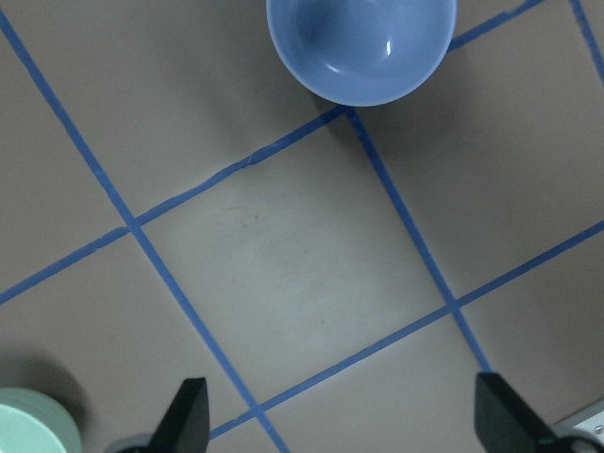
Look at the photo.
[INFO] the green bowl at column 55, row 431 lateral side vs the fingertips: left
[INFO] end effector to the green bowl axial (centimetres): 21.8
[INFO] hand-cam up/down offset from the tool axis to the green bowl (centimetres; use signs: + is up): -15.3
